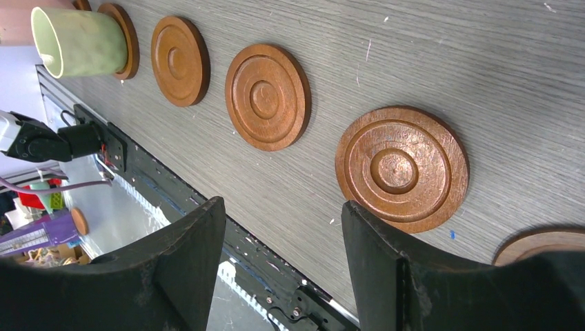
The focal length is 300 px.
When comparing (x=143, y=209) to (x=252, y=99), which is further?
(x=143, y=209)

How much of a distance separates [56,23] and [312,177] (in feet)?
1.22

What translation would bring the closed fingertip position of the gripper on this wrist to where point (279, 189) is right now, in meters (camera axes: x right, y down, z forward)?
(-0.008, 0.006, 0.201)

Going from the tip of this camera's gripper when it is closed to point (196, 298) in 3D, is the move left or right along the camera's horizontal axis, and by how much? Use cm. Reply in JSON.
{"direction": "left", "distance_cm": 2.9}

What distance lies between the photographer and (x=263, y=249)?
0.41 metres

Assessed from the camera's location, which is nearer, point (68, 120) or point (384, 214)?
point (384, 214)

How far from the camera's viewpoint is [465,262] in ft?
0.24

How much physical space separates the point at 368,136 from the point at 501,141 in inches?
3.71

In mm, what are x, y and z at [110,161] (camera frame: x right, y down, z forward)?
(-366, -15, 606)

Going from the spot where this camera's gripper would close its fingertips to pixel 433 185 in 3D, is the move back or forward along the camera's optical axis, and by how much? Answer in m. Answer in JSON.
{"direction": "forward", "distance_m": 0.082}

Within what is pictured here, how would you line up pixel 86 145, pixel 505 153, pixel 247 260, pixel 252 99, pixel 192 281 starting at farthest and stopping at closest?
1. pixel 86 145
2. pixel 247 260
3. pixel 252 99
4. pixel 505 153
5. pixel 192 281

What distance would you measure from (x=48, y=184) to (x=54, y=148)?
502 mm

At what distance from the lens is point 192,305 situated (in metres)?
0.10

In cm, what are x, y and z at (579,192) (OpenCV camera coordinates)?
(18.5, 1.5, 18.8)

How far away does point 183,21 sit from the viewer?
0.34 meters

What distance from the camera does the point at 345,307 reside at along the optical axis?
34.7 centimetres

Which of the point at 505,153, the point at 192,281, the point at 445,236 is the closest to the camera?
the point at 192,281

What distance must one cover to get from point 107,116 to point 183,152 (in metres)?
0.24

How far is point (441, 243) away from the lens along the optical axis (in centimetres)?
25.2

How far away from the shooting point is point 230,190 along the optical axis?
1.341ft

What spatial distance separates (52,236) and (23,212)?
499 millimetres

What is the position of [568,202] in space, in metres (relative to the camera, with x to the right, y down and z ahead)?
(0.182, 0.022, 0.193)

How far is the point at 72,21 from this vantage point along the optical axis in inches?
15.01

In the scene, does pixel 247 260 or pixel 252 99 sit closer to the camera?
pixel 252 99

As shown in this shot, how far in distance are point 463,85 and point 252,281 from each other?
369mm

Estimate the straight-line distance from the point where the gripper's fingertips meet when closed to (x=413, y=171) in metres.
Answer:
0.14

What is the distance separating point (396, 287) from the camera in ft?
0.25
